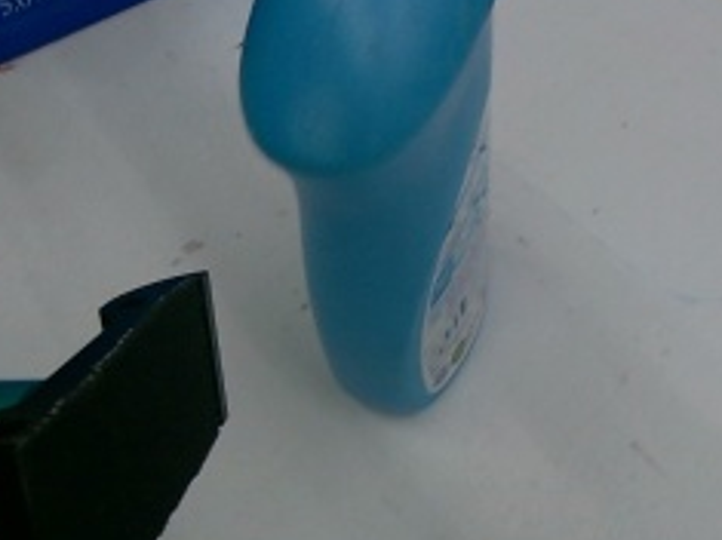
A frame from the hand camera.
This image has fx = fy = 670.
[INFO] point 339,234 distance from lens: 17.6 centimeters
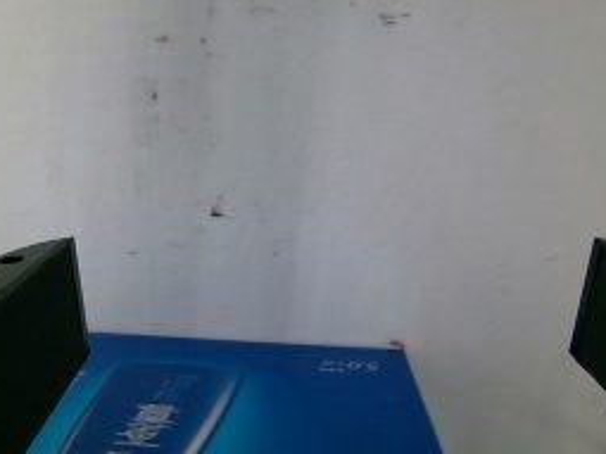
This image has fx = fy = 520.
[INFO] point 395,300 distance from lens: 31.2 centimeters
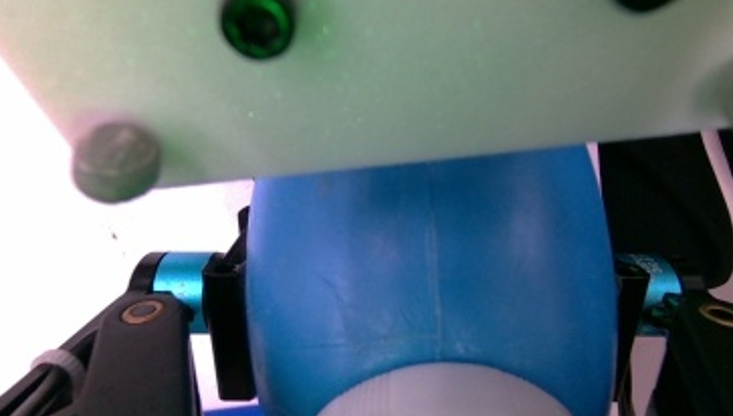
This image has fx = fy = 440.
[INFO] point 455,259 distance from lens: 6.4 centimeters
